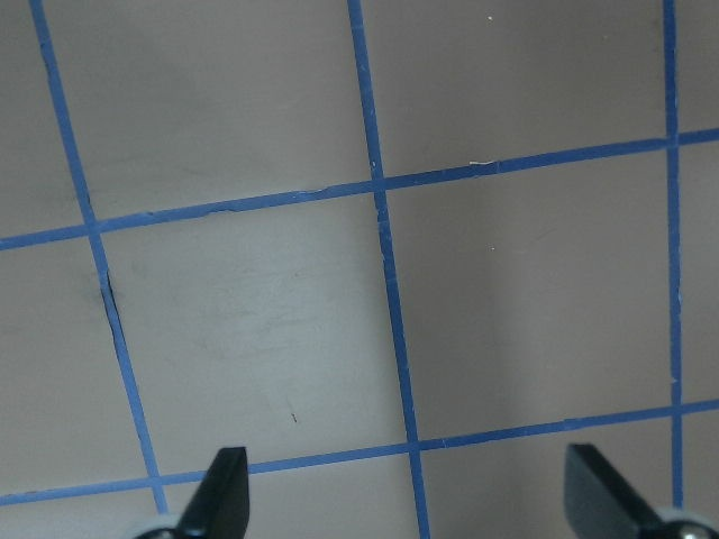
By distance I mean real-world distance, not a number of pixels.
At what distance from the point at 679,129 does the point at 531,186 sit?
0.125 metres

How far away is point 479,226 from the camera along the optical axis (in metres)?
0.433

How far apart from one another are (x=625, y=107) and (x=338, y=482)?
16.01 inches

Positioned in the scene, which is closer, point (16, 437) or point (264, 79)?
point (264, 79)

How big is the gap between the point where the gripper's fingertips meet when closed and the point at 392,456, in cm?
33.6

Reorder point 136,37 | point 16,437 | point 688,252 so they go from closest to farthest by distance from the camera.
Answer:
point 136,37
point 688,252
point 16,437

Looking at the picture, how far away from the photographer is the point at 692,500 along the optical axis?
0.488m

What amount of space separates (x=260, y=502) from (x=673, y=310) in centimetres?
41.0

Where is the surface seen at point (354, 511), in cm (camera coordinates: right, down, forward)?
(-1.0, 22.8, 48.8)

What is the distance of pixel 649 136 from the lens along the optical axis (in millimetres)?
420

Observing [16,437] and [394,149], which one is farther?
[16,437]

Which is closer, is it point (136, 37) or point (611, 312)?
point (136, 37)

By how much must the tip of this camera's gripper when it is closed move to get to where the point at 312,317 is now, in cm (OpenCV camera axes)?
(-5.6, -1.7, 28.8)

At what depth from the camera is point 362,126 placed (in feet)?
1.366

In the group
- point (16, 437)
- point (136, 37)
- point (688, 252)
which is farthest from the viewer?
point (16, 437)

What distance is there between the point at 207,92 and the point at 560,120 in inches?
11.09

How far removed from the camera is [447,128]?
417 millimetres

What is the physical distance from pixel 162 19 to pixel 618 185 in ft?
1.266

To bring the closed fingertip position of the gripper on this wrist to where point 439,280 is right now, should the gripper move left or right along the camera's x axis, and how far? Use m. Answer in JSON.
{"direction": "right", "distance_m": 0.052}

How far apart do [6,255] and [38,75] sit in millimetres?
151

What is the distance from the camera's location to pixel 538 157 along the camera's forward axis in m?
0.422

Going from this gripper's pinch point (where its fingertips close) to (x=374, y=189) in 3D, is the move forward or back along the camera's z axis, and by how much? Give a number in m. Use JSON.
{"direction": "forward", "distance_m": 0.266}

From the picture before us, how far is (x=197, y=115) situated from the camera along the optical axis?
1.357ft

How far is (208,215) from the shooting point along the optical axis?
0.430 metres

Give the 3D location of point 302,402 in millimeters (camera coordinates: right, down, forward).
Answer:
(-55, 120, 465)

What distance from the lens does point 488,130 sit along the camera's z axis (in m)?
0.418

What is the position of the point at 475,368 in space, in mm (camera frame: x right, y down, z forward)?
(98, 89, 459)
